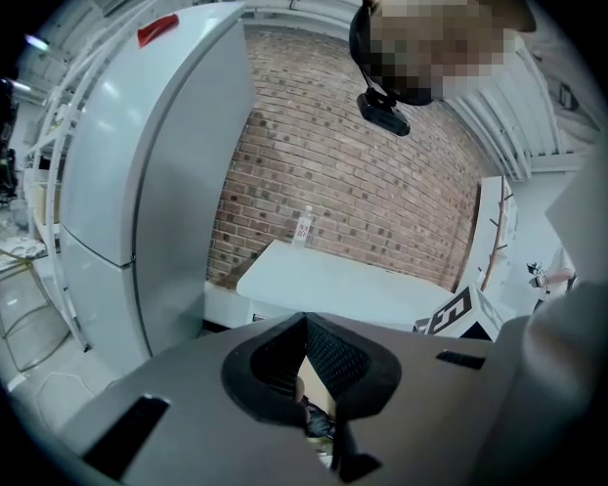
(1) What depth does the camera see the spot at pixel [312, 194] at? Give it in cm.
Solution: ~79.6 centimeters
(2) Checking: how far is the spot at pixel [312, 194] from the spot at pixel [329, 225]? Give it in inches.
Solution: ~8.0 inches
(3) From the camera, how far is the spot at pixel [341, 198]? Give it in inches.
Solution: ~32.2 inches
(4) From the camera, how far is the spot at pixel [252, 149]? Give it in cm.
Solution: ~71.3 centimeters
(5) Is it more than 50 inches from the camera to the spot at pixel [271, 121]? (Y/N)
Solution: N
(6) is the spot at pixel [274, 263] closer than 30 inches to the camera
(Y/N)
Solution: Y
